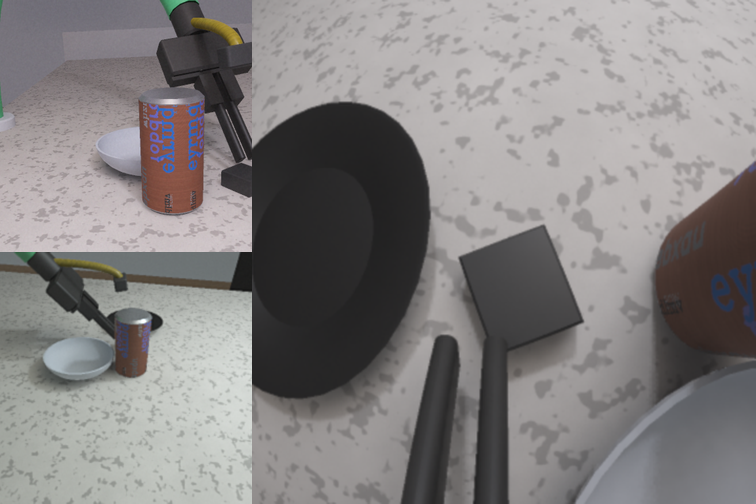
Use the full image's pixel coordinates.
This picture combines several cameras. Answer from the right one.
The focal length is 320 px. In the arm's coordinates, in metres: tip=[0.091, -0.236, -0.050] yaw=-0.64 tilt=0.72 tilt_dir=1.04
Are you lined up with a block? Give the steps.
Block: pixel (520, 289)
Where the gripper would land if lowered vertically: (481, 349)
Offset right in the picture ≈ 0.018 m
Offset up in the picture ≈ 0.023 m
Picture right, in the arm's axes = (cos(yaw), sin(yaw)) = (cos(-0.64), sin(-0.64)) = (0.802, -0.597)
Picture up, in the arm's axes = (-sin(yaw), cos(yaw)) = (0.597, 0.802)
Move = offset right × picture right + offset up × picture up = 0.018 × (0.802, -0.597) + 0.023 × (0.597, 0.802) = (0.028, 0.008) m
Goal = tip + move = (0.091, -0.236) + (0.028, 0.008) = (0.119, -0.228) m
Distance to move = √(0.028² + 0.008²) = 0.029 m
Lined up (within 0.02 m)? 0.029 ≥ 0.02, so no
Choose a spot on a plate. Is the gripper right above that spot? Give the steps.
Plate: pixel (317, 248)
Where the gripper would land if lowered vertically: (481, 349)
Offset right in the picture ≈ -0.087 m
Offset up in the picture ≈ 0.046 m
Picture right, in the arm's axes = (cos(yaw), sin(yaw)) = (cos(-0.64), sin(-0.64)) = (0.802, -0.597)
Picture up, in the arm's axes = (-sin(yaw), cos(yaw)) = (0.597, 0.802)
Move = offset right × picture right + offset up × picture up = -0.087 × (0.802, -0.597) + 0.046 × (0.597, 0.802) = (-0.042, 0.089) m
Goal = tip + move = (0.091, -0.236) + (-0.042, 0.089) = (0.049, -0.147) m
Distance to move = √((-0.042)² + 0.089²) = 0.098 m
Lined up (within 0.02 m)? 0.098 ≥ 0.02, so no
